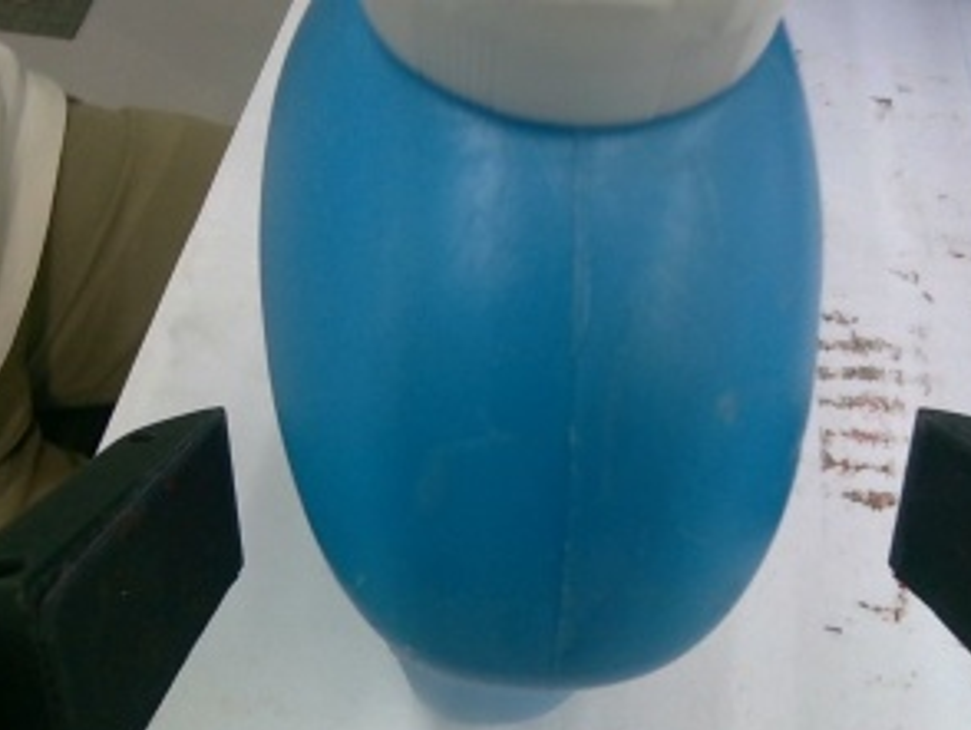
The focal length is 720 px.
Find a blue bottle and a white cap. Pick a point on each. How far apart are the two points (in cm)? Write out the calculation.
Blue bottle: at (539, 279), depth ≈ 5.0 cm
White cap: at (563, 61), depth ≈ 4.5 cm
Gap in the image plane ≈ 1.3 cm
Depth gap = 5.0 − 4.5 = 0.5 cm
Straight-line distance = √(gap in the image plane² + depth gap²) = √(1.3² + 0.5²) = 1.4 cm
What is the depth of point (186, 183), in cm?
38.2
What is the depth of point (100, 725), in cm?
6.3
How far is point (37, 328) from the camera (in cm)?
36.2
